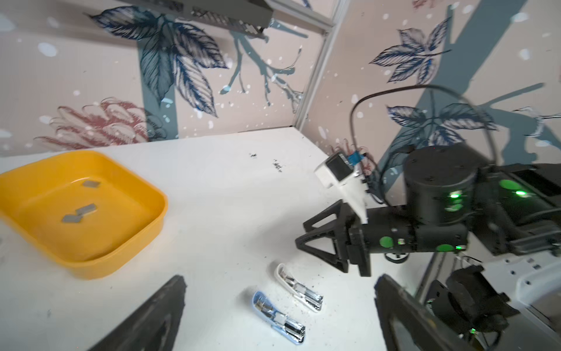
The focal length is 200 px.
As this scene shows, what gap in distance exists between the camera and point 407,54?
2.014 feet

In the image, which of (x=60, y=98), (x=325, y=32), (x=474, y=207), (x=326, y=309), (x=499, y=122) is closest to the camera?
(x=474, y=207)

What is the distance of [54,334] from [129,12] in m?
0.56

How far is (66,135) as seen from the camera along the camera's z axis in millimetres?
477

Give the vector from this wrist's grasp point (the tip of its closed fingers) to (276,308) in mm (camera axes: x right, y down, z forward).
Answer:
(-4, 170, 247)

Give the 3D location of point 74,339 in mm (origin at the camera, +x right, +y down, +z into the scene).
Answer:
(-268, 206, 257)

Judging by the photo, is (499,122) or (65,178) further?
(499,122)

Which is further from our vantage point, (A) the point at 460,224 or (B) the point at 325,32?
(B) the point at 325,32

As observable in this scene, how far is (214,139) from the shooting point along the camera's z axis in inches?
27.27

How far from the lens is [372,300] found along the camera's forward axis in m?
0.43

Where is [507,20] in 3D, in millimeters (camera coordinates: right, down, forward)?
(531, -326, 457)

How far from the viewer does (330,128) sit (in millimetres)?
889

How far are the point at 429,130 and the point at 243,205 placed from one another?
1.992ft

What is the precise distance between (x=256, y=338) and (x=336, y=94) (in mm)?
803

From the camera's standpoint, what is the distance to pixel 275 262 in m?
0.42

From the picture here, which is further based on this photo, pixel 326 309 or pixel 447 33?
pixel 447 33

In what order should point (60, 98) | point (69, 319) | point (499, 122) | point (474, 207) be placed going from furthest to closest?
point (499, 122)
point (60, 98)
point (69, 319)
point (474, 207)

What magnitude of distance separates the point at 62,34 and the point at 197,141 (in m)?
0.35

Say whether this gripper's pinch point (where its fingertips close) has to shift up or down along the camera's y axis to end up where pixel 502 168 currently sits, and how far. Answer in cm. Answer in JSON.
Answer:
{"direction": "up", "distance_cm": 5.3}

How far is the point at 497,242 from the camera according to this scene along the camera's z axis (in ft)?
0.66

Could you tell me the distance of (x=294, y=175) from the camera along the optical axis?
2.211 feet

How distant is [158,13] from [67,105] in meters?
0.29

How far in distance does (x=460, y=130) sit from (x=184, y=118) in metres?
0.83

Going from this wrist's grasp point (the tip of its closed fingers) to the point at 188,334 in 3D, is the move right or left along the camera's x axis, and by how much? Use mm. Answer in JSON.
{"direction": "left", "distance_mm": 134}

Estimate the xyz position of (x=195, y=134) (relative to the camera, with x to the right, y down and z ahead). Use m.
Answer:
(-0.295, -0.123, 0.698)

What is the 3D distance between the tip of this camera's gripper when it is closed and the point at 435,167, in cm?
19.0

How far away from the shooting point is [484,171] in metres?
0.17
